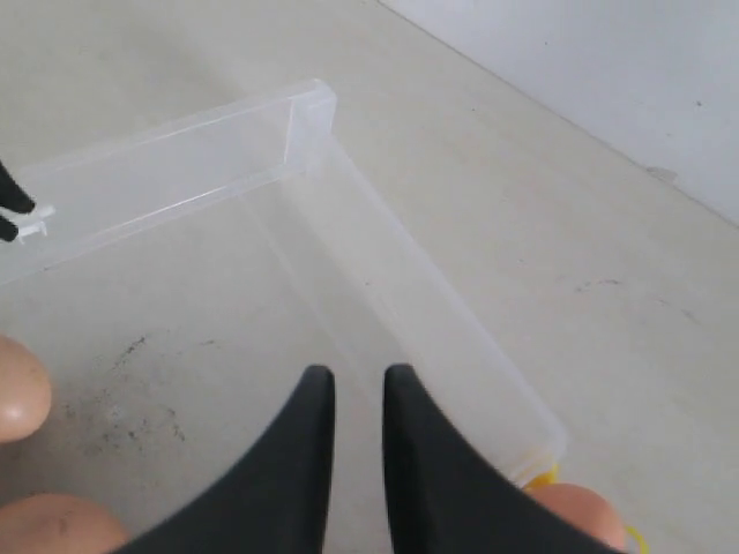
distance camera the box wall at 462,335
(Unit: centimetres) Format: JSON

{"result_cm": 34.7}

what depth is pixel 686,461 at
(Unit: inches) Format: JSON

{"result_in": 12.8}

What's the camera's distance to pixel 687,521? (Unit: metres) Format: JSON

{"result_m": 0.305}

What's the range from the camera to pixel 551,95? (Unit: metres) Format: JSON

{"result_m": 0.502}

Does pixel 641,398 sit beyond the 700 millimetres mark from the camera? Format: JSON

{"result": false}

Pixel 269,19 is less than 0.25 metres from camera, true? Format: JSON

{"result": false}

